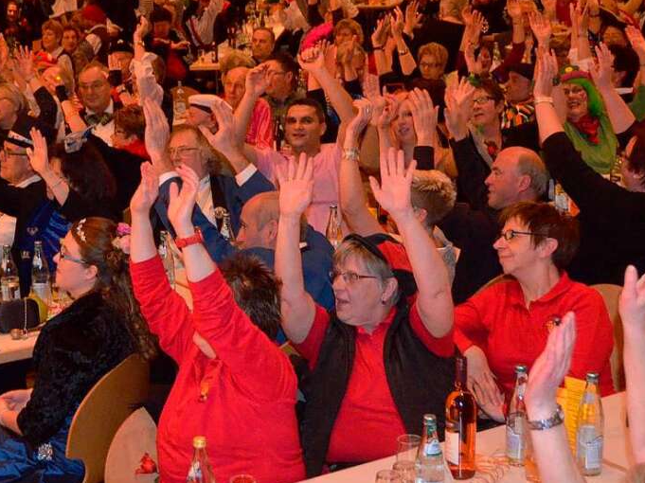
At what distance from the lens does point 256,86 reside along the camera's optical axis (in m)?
5.64

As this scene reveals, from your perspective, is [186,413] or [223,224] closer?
[186,413]

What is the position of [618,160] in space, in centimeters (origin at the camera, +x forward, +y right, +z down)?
(659, 166, -45)

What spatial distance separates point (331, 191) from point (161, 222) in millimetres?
871

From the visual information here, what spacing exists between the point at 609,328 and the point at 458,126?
189 centimetres

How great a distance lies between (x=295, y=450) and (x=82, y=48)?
7.66m

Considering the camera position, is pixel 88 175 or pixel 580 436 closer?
pixel 580 436

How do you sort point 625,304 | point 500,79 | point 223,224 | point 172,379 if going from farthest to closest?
point 500,79
point 223,224
point 172,379
point 625,304

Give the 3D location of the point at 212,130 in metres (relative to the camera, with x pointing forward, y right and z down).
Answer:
(6.71, -0.62, -0.63)

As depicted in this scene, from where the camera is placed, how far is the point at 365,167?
6.40 m

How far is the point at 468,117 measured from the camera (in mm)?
5481

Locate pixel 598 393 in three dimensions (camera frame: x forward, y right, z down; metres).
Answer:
(3.10, 0.73, 0.40)

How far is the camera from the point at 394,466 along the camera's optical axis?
2885 mm

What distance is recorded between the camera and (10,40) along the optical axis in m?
13.0

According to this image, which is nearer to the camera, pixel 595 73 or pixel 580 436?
pixel 580 436

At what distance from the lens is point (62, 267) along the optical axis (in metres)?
3.85

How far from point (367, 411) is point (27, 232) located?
2.67 meters

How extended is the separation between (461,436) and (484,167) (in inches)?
102

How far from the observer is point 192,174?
3.28 metres

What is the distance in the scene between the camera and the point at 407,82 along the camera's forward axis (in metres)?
8.97

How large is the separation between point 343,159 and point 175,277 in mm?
1034

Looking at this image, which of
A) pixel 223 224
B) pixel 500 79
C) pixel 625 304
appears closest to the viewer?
pixel 625 304

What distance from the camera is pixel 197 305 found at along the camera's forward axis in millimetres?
3007
